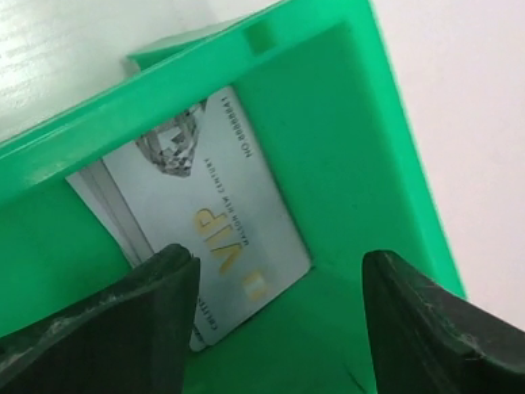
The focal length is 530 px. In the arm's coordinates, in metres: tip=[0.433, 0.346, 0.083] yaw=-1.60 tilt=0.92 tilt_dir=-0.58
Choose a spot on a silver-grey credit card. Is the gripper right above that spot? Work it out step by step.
Silver-grey credit card: pixel (217, 229)
Going straight down, the gripper lands at: (209, 229)
Error right in the image ≈ 0.004 m
Error up in the image ≈ 0.000 m
Image right, in the arm's axes = (cos(yaw), sin(yaw)) = (cos(-1.60), sin(-1.60)) = (-0.029, -1.000)
Image up, in the arm's axes = (-sin(yaw), cos(yaw)) = (1.000, -0.029)
Move = error right * image right + error up * image up = 0.004 * (-0.029, -1.000) + 0.000 * (1.000, -0.029) = (0.000, -0.004) m
Target = tip + move = (0.433, 0.346) + (0.000, -0.004) = (0.433, 0.342) m
Length of the move = sqrt(0.000^2 + (-0.004)^2) = 0.004 m
Lined up (within 0.02 m)? 0.004 < 0.02, so yes
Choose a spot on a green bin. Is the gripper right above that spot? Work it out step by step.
Green bin: pixel (389, 179)
Going straight down, the gripper lands at: (209, 229)
Error right in the image ≈ 0.025 m
Error up in the image ≈ 0.023 m
Image right, in the arm's axes = (cos(yaw), sin(yaw)) = (cos(-1.60), sin(-1.60)) = (-0.029, -1.000)
Image up, in the arm's axes = (-sin(yaw), cos(yaw)) = (1.000, -0.029)
Move = error right * image right + error up * image up = 0.025 * (-0.029, -1.000) + 0.023 * (1.000, -0.029) = (0.022, -0.026) m
Target = tip + move = (0.433, 0.346) + (0.022, -0.026) = (0.455, 0.320) m
Length of the move = sqrt(0.022^2 + (-0.026)^2) = 0.034 m
Lined up (within 0.02 m)? 0.034 >= 0.02, so no
